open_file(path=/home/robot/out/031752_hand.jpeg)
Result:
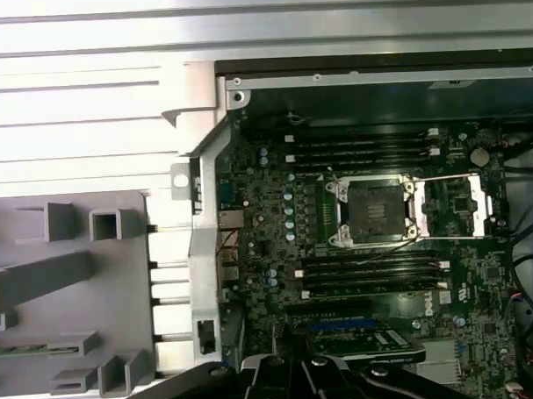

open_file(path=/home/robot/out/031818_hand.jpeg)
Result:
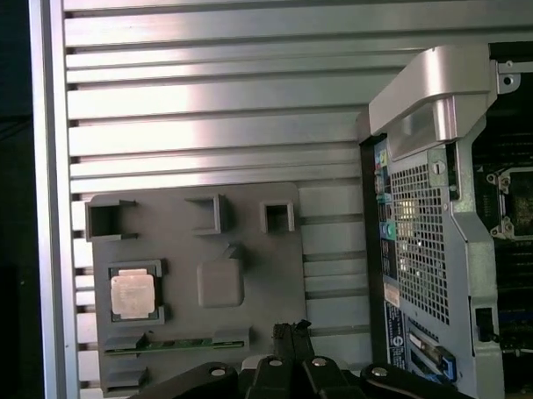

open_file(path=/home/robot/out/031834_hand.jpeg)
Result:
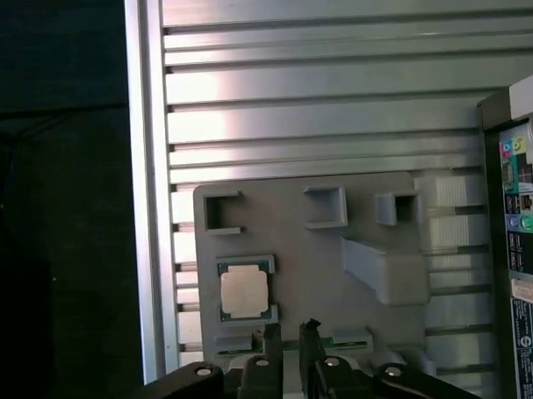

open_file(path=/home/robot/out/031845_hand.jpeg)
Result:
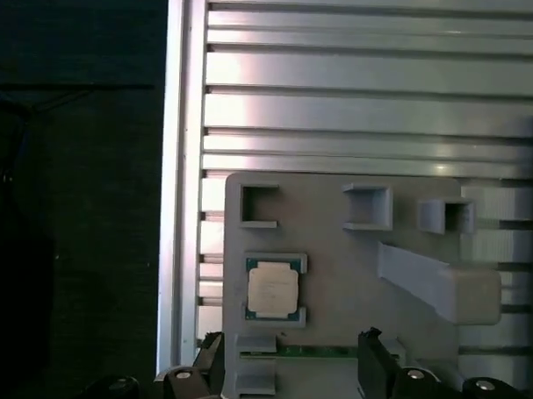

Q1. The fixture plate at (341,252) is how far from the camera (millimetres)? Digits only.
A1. 318

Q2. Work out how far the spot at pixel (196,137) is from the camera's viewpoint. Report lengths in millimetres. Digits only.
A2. 327

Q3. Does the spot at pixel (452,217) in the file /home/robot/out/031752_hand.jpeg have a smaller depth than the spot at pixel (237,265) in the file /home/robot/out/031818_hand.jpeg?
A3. no

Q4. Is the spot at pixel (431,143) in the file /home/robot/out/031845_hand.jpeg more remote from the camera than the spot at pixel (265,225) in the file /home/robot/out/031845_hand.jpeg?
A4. yes

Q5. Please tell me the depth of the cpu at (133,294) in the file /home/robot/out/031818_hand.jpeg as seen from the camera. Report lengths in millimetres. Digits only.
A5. 346

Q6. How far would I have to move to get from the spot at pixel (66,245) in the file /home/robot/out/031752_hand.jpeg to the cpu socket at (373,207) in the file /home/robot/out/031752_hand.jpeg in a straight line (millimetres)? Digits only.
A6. 328

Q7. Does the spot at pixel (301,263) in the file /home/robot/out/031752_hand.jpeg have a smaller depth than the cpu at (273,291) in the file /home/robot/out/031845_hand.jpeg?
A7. no

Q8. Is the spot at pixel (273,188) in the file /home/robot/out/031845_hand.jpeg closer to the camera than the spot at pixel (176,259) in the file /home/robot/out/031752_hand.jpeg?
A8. yes

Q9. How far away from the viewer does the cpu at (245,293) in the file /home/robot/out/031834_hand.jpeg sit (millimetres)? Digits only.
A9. 323

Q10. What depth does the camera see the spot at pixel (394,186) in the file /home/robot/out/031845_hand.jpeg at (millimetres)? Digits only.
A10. 320

